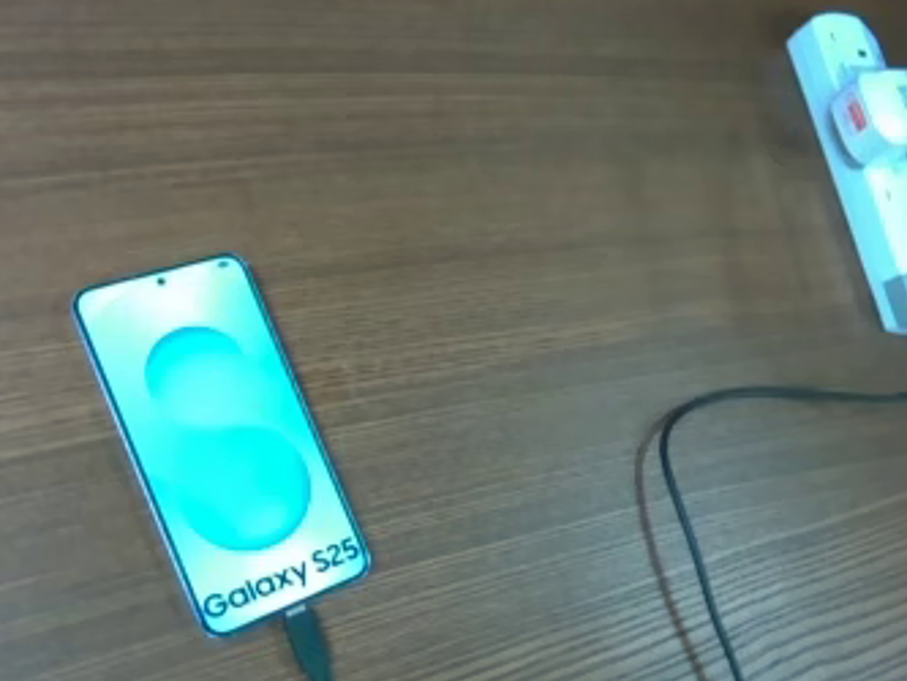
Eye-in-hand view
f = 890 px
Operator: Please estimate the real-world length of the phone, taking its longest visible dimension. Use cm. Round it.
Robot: Somewhere around 14 centimetres.
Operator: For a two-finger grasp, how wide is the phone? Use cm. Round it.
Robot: About 7 centimetres.
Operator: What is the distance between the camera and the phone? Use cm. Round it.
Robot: Approximately 35 centimetres.
